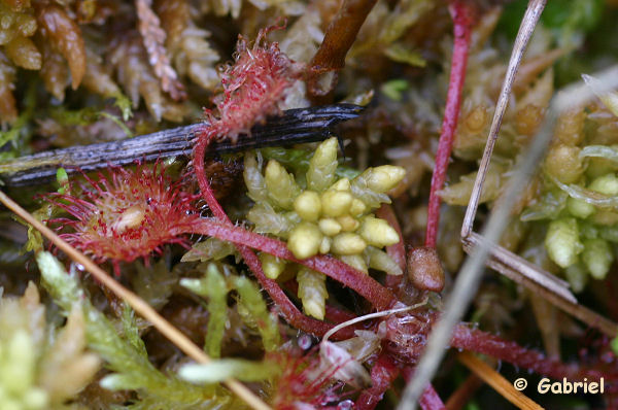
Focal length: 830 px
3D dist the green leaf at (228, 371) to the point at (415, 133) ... 3.6 cm
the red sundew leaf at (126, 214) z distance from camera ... 6.8 cm
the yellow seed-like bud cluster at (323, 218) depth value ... 6.7 cm
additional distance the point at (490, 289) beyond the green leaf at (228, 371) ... 2.6 cm
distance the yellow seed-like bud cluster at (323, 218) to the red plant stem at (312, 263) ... 0.4 cm
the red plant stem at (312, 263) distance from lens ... 6.6 cm
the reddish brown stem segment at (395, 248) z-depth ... 7.1 cm
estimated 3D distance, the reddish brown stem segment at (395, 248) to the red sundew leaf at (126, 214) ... 2.3 cm
